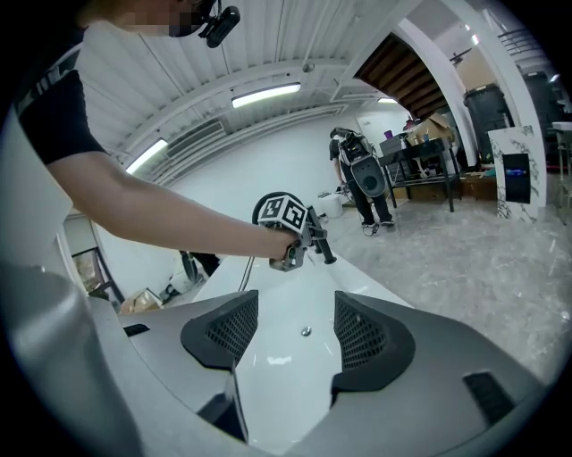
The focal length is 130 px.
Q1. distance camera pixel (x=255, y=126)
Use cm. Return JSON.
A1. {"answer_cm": 240.8}

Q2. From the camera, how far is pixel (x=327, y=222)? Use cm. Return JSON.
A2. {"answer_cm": 288.1}

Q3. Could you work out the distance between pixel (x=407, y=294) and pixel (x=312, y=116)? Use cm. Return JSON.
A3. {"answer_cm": 392.0}

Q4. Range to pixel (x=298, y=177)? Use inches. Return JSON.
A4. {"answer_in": 125.2}

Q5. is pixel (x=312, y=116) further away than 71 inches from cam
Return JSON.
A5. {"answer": true}

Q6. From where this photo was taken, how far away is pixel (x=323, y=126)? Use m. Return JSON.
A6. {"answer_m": 3.050}

